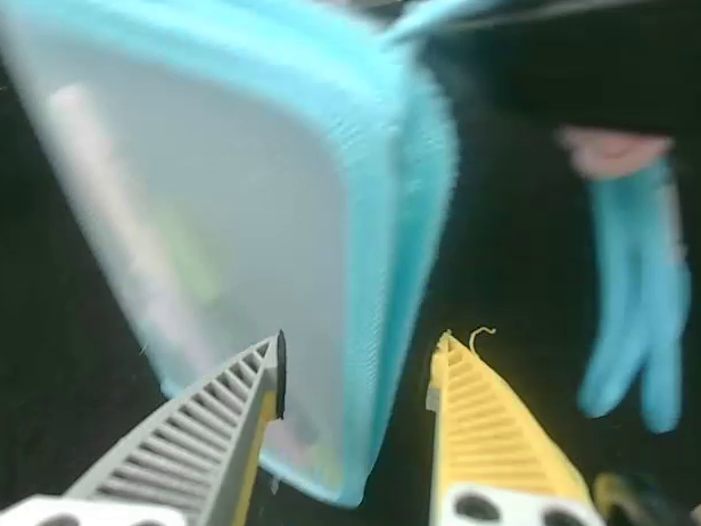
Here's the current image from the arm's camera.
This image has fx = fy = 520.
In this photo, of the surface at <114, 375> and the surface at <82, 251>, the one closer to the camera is the surface at <114, 375>.
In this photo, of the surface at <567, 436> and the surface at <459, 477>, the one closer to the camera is the surface at <459, 477>.
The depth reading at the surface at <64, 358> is 30.5 cm.
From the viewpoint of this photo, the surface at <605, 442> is 27.2 cm away.
